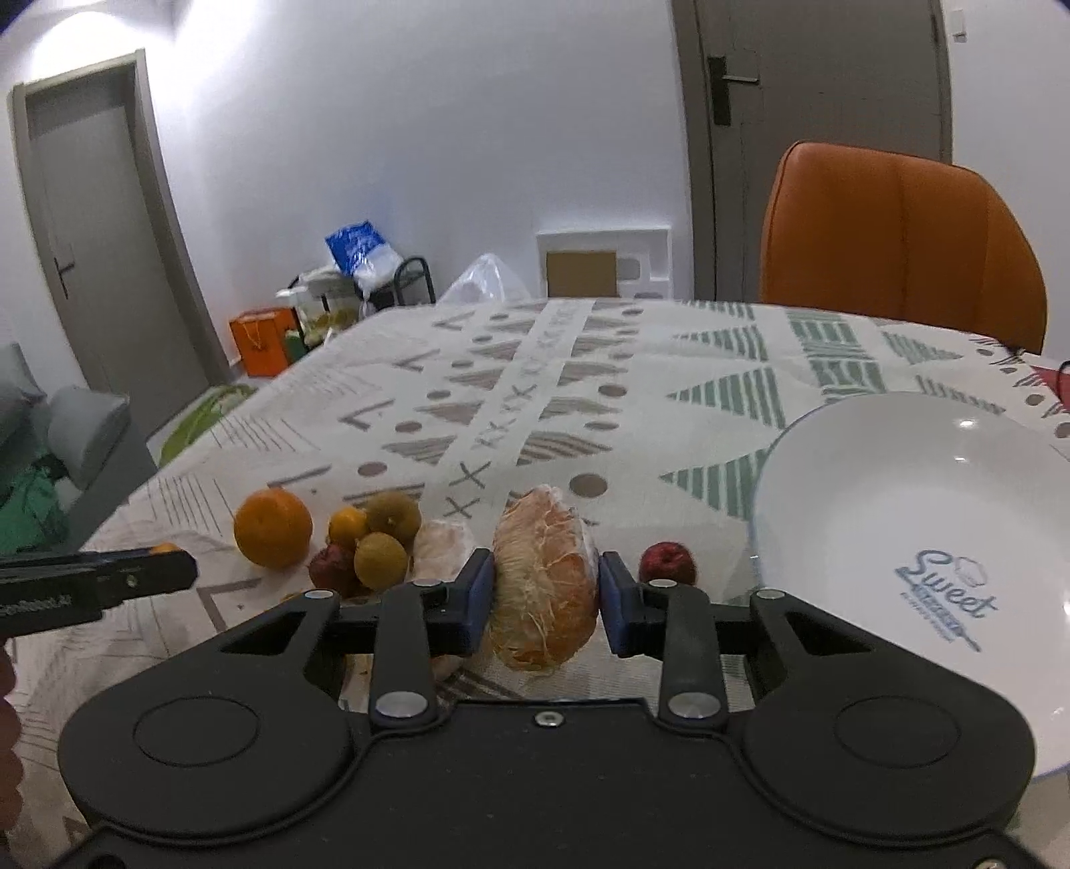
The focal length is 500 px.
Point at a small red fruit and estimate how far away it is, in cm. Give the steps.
Location: (667, 559)
Edges: (640, 561), (694, 564)
Size in pixels = sqrt((694 - 640)^2 + (564 - 561)^2) = 54 px
Actual size ≈ 2.1 cm
Distance from the camera = focal length * actual size / size in pixels = 500 * 2.1 / 54 = 19.4 cm
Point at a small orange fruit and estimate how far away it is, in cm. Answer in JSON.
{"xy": [273, 523], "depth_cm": 22.1}
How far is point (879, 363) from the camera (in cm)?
30.8
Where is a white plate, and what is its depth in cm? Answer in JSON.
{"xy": [893, 502], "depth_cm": 20.2}
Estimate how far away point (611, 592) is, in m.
0.109
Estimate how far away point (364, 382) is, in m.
0.398
